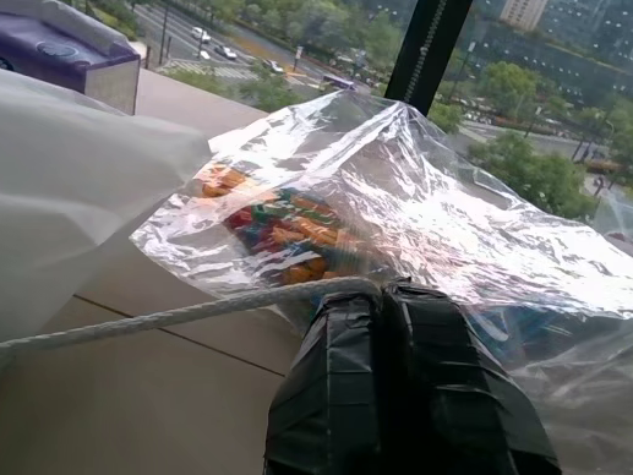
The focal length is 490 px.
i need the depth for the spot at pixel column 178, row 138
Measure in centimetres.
Approximately 19.5 centimetres
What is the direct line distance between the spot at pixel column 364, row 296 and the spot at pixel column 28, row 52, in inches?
Approximately 13.7 inches
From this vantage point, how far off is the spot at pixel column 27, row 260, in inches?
Approximately 5.7 inches
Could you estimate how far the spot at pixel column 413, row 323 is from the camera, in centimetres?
Approximately 7.1 centimetres
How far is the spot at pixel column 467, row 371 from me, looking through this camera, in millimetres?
Approximately 65 millimetres
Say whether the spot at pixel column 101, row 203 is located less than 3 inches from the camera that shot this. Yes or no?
No
